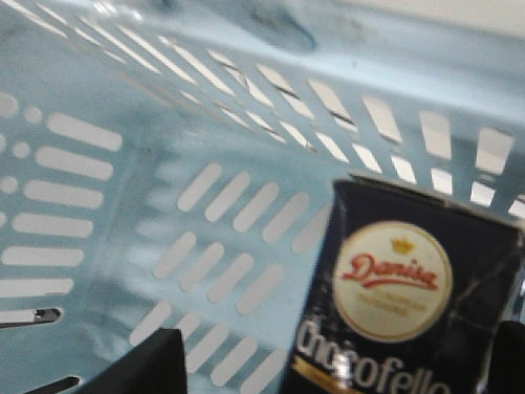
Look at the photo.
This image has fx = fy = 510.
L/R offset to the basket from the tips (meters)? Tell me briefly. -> Probably 0.09 m to the left.
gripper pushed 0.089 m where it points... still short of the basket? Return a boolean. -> true
